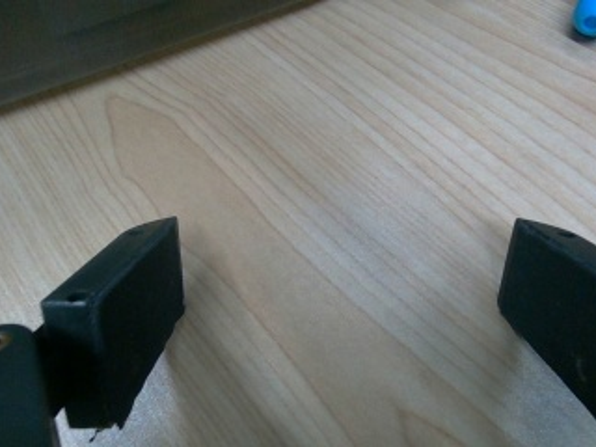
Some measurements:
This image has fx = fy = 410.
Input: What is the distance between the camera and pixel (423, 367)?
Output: 9.4 cm.
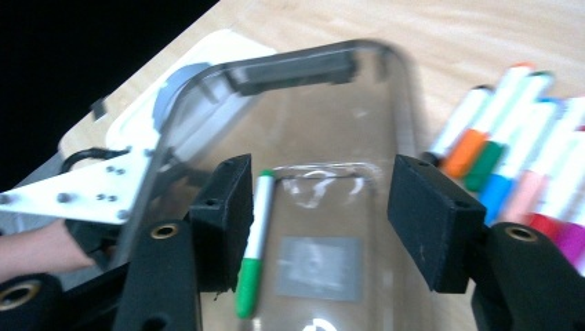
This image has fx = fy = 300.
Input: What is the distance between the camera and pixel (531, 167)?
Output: 23.0 cm.
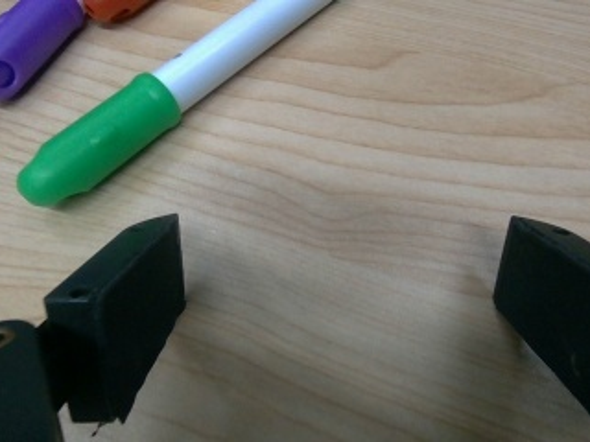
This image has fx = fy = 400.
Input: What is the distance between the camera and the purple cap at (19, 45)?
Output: 12.9 cm.
